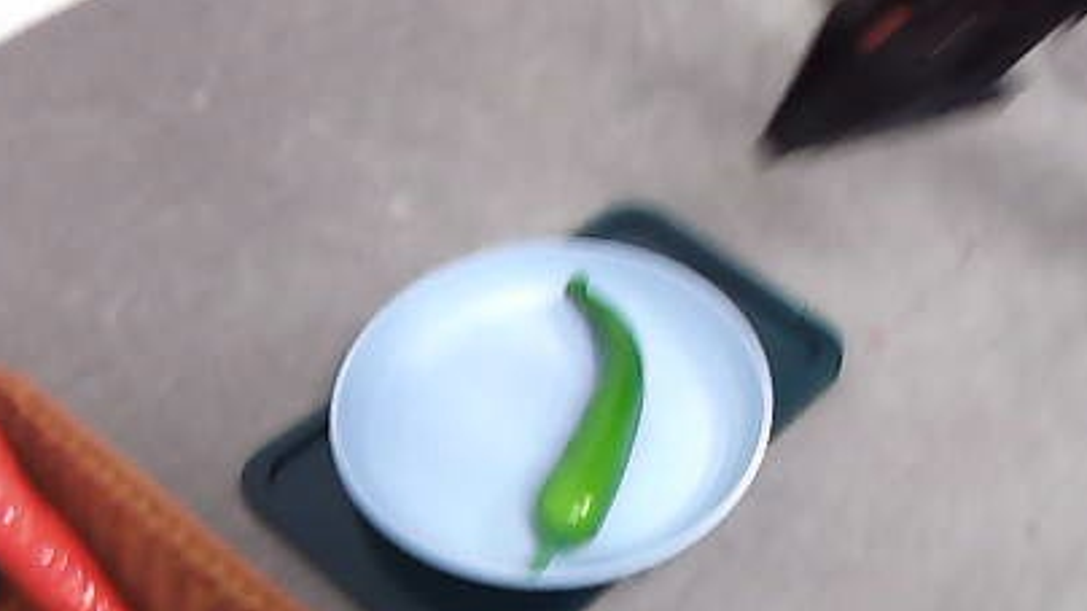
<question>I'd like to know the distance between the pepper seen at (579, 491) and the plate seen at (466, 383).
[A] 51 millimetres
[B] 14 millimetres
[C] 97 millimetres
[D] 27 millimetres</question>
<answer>[C] 97 millimetres</answer>
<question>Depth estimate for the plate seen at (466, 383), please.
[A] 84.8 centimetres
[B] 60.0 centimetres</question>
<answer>[B] 60.0 centimetres</answer>
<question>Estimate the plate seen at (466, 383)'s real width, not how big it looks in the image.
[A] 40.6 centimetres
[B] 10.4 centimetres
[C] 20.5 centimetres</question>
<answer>[C] 20.5 centimetres</answer>
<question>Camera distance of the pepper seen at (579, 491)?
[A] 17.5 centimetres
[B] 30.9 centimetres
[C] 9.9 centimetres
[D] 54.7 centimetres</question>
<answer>[D] 54.7 centimetres</answer>
